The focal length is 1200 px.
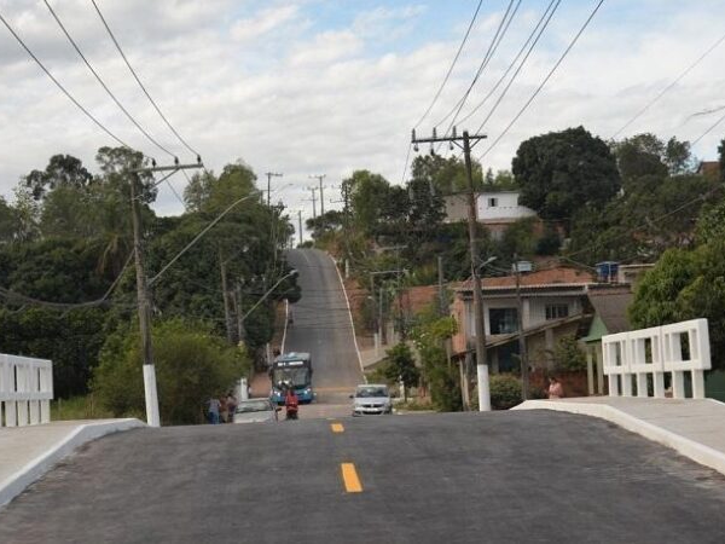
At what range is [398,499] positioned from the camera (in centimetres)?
1150

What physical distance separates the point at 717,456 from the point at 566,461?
1.75 metres

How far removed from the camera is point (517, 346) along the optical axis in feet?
209

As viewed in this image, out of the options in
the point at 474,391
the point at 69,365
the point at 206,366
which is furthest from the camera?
the point at 69,365

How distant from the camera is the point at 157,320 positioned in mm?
57383

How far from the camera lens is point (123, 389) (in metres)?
41.1

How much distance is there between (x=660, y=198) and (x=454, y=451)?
67883 mm

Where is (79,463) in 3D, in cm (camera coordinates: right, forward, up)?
(-344, 1457, -233)

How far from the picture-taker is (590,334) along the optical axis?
179 feet

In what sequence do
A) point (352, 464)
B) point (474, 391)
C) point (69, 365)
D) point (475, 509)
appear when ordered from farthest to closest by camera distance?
point (69, 365)
point (474, 391)
point (352, 464)
point (475, 509)

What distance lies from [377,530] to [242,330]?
62.7 m

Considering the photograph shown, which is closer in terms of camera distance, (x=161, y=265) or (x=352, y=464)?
(x=352, y=464)

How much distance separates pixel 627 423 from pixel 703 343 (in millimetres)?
3010

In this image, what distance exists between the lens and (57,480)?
13387 millimetres

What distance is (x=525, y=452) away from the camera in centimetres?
1443

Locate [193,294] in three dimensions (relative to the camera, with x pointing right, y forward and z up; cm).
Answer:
(-1104, 7843, -146)

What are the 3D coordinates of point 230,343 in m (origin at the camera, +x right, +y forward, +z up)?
(-6.72, 60.82, -3.65)

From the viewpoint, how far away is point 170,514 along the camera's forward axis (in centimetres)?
1118

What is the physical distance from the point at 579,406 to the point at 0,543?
444 inches

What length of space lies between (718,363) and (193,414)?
1857 cm

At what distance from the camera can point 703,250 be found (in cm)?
3499

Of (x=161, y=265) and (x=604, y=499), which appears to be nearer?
(x=604, y=499)

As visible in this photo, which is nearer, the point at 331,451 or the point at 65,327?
the point at 331,451
